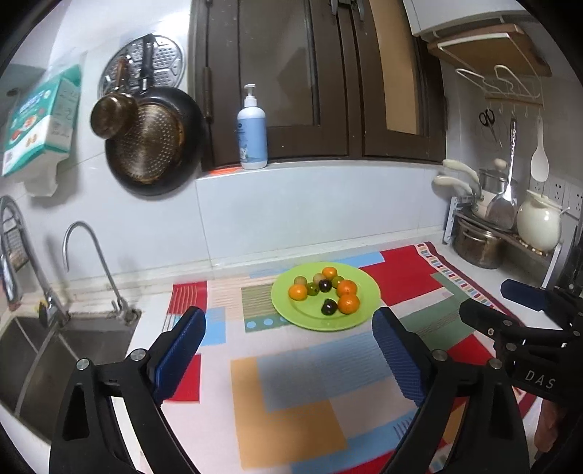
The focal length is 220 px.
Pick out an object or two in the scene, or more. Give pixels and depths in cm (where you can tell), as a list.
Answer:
- green plate [366,306]: 38.9 cm
- patchwork mat [302,368]: 29.6 cm
- soap bottle [252,135]: 40.4 cm
- cream jar [539,222]
- sink [44,346]

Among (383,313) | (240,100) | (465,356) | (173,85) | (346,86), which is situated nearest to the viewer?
(383,313)

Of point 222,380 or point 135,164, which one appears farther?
point 135,164

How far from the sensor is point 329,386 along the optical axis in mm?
264

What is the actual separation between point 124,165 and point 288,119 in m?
0.378

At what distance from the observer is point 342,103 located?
0.462 m

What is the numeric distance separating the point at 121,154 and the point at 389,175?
60.0 centimetres

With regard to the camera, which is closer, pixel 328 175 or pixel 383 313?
pixel 383 313

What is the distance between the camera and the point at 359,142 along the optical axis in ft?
1.690

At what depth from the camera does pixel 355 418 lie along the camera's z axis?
21.3cm

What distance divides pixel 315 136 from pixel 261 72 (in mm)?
210

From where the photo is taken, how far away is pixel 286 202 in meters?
0.476

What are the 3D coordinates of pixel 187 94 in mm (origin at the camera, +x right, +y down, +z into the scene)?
(-192, -288, 316)

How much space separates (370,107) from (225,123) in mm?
368

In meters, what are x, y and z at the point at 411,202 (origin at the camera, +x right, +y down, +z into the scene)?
(0.343, -0.127, 0.550)

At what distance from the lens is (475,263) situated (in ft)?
1.597

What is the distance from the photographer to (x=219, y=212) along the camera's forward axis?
0.451 meters

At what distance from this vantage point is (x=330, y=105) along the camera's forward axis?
460 millimetres
